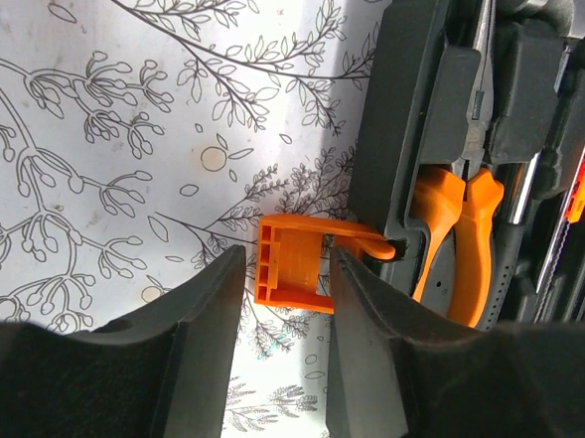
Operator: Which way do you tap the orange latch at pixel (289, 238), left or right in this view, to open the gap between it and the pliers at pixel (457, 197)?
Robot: Left
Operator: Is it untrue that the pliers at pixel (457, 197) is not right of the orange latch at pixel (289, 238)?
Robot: Yes
